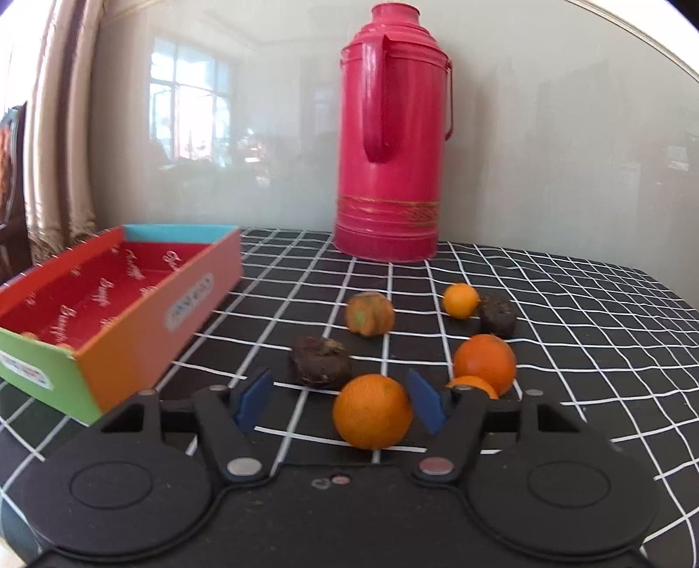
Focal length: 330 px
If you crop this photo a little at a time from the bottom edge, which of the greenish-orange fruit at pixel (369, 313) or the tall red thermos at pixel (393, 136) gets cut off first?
the greenish-orange fruit

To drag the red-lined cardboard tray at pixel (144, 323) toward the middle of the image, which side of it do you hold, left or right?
right

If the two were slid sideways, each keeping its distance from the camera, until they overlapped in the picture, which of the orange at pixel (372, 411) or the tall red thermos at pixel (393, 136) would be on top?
the orange

